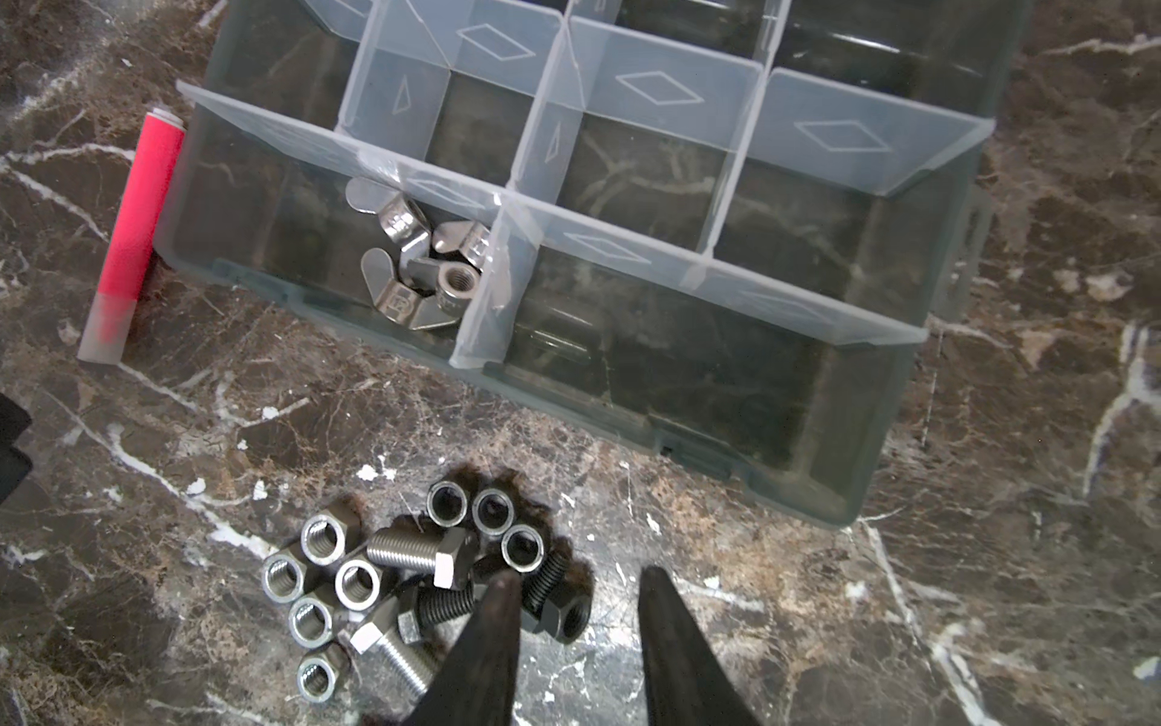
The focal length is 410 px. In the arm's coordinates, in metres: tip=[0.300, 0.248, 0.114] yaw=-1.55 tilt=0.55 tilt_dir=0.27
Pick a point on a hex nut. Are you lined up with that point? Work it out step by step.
Hex nut: pixel (332, 530)
Where the gripper would land: (609, 485)
Error right in the picture ≈ -0.145 m
Error up in the picture ≈ -0.025 m
Picture right, in the arm's axes = (cos(yaw), sin(yaw)) = (cos(-1.55), sin(-1.55)) = (0.021, -1.000)
Picture up, in the arm's axes = (-sin(yaw), cos(yaw)) = (1.000, 0.021)
Move = error right · picture right + error up · picture up = -0.145 · (0.021, -1.000) + (-0.025) · (1.000, 0.021) = (-0.028, 0.144) m
Target = tip + move = (0.300, 0.248) + (-0.028, 0.144) = (0.272, 0.392) m
Length of the move = √((-0.028)² + 0.144²) = 0.147 m
Lined up (within 0.02 m)? 0.147 ≥ 0.02, so no
